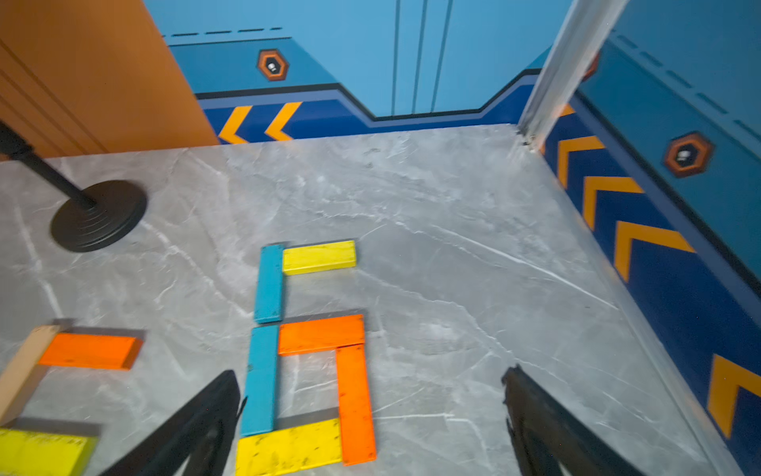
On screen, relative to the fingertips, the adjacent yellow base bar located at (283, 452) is lower.
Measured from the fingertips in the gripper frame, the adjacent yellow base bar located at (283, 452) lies 7.8 cm to the left, 17.5 cm down and 6.5 cm forward.
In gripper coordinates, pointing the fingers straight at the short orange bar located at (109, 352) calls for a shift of 27.7 cm to the left and 14.2 cm down.
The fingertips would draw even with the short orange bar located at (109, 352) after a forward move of 13.3 cm.
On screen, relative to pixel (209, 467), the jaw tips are higher.
